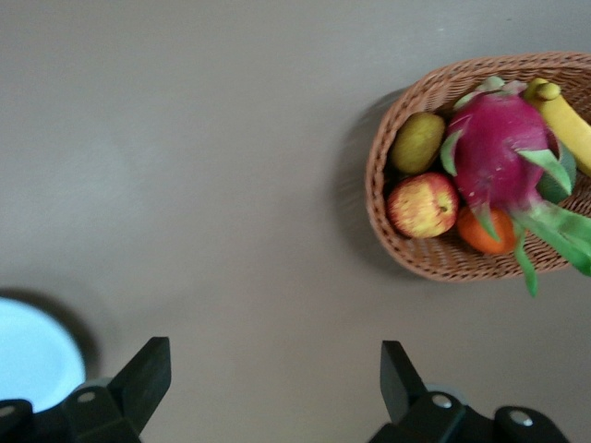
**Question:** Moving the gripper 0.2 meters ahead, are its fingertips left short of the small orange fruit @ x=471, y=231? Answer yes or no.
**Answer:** Yes

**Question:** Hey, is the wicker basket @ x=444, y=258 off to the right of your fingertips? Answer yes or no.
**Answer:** Yes

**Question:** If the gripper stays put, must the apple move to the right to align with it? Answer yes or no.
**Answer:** No

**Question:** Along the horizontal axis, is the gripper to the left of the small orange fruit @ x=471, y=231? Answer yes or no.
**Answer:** Yes

